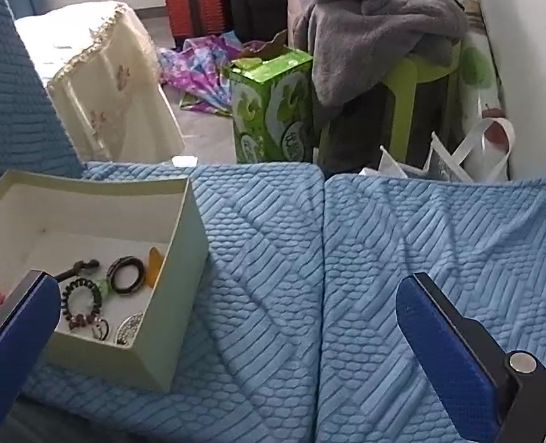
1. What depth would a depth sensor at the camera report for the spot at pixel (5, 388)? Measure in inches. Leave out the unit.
2.9
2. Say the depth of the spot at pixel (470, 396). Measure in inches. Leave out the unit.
3.0
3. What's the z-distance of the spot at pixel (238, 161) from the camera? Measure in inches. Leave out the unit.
41.6
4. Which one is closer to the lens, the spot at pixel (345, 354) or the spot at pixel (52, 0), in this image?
spot at pixel (345, 354)
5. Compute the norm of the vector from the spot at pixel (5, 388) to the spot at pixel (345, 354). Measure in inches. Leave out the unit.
12.8
